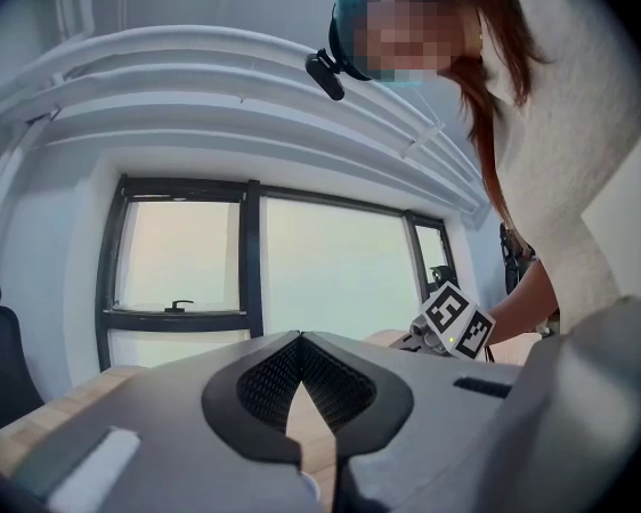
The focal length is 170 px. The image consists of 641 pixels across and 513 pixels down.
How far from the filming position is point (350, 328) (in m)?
1.259

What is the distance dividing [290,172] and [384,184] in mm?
795

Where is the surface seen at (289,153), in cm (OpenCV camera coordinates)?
(-18.9, -65.2, 97.0)

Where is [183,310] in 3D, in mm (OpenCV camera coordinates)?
(-784, 324, 799)

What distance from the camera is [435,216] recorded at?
2.086m

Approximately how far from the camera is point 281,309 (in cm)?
107.0

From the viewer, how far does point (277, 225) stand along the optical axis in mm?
1196

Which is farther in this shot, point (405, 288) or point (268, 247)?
point (405, 288)

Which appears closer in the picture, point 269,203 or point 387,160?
point 269,203

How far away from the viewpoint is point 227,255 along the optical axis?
3.250ft

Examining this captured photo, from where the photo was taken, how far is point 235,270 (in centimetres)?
99.4

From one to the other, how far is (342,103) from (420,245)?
1571 mm

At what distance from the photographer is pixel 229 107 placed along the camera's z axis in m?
0.704

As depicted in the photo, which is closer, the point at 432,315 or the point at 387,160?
the point at 432,315

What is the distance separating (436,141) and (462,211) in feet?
5.298

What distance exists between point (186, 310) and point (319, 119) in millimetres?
1402

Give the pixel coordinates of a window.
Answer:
[327,269]

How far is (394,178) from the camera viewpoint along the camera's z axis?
144.6 cm
